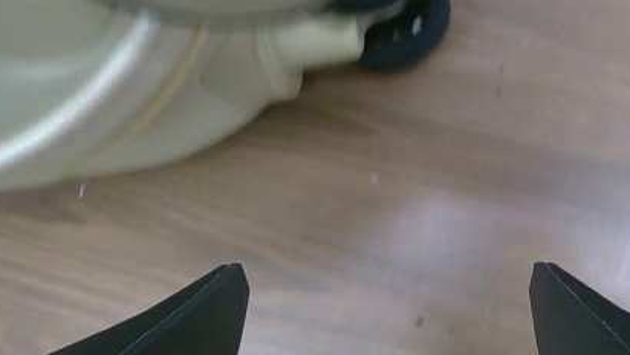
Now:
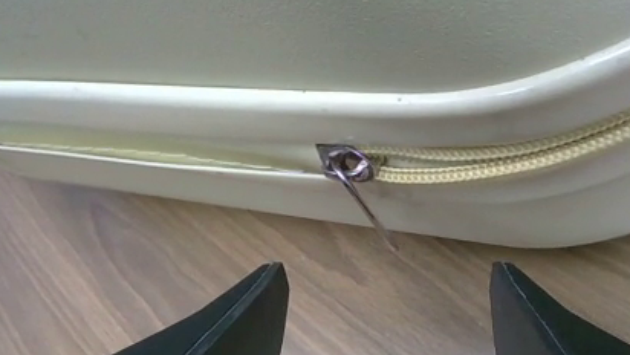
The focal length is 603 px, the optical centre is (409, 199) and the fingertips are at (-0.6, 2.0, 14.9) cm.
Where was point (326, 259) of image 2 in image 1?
[46, 216]
